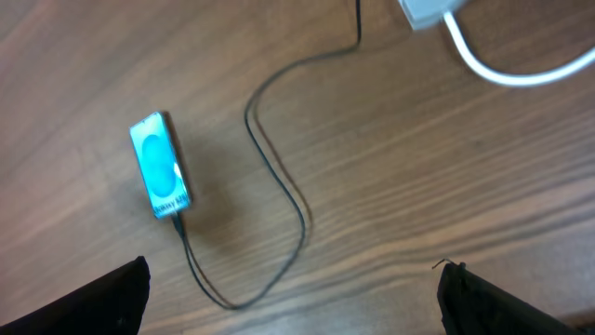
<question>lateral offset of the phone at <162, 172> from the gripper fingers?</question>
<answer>Just about 7.6 in left.</answer>
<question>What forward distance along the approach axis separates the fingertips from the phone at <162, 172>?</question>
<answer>The phone at <162, 172> is 12.4 in ahead.</answer>
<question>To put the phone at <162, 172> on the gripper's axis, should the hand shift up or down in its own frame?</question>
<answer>Go down.</answer>
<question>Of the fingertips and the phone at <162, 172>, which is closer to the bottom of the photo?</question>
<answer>The fingertips are nearer the bottom of the photo than the phone at <162, 172>.</answer>
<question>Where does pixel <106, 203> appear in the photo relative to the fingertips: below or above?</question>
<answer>In the photo, pixel <106, 203> is above the fingertips.</answer>
